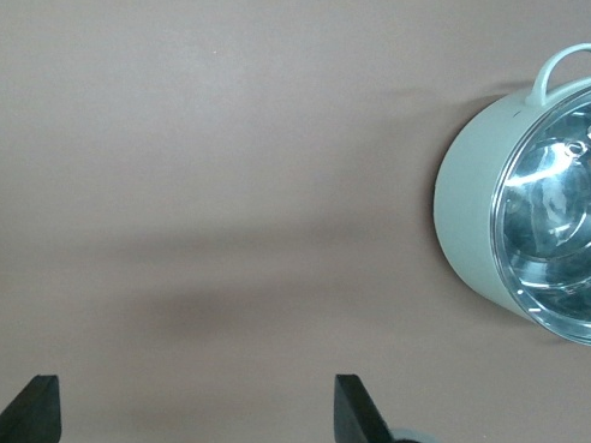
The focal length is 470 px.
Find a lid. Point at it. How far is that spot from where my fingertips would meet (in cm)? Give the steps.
Where the fingertips would meet: pixel (198, 385), depth ≈ 16.4 cm
Lid: pixel (550, 198), depth ≈ 49.5 cm
Forward = object depth - fingertip depth = 49.5 - 16.4 = 33.1 cm
Right of the fingertips ≈ 35.7 cm
Down from the fingertips ≈ -7.4 cm
Distance = √(forward² + right² + down²) = √(33.1² + 35.7² + (-7.4)²) = 49.2 cm
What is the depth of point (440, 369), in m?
0.561
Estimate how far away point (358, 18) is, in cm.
50.0
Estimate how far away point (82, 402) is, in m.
0.561
